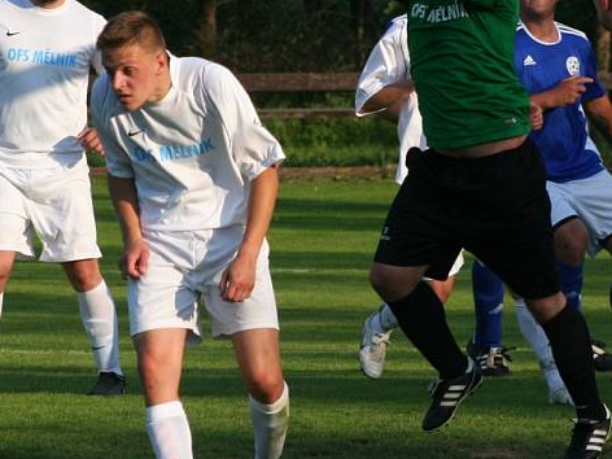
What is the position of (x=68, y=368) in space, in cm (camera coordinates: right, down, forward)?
(-123, 72, 1845)

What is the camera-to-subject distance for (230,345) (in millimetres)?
20341

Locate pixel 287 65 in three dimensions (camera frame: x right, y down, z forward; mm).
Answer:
(-292, -2545, 55331)

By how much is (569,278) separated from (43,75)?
2757 millimetres

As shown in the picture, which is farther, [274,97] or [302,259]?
[274,97]

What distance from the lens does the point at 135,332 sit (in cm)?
1140

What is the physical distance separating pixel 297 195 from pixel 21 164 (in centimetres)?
2397

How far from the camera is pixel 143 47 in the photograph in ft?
36.8

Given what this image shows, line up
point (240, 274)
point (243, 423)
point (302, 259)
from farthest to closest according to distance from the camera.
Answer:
1. point (302, 259)
2. point (243, 423)
3. point (240, 274)

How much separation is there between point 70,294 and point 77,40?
754cm

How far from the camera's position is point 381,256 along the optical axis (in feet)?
43.9

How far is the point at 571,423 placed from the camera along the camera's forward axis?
15.1 metres

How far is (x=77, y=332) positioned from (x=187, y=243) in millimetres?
9741

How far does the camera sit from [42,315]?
22806mm

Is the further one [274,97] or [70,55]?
[274,97]

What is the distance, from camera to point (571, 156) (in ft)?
57.5

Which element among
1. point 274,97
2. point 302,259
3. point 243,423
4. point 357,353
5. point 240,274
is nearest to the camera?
point 240,274

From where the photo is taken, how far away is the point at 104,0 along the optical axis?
74.9 meters

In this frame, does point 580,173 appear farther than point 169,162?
Yes

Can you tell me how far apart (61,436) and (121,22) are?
3.92 metres

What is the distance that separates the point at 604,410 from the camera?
1285 centimetres

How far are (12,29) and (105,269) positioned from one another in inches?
437

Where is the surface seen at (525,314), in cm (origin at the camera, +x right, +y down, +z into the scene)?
(104, 40, 1693)
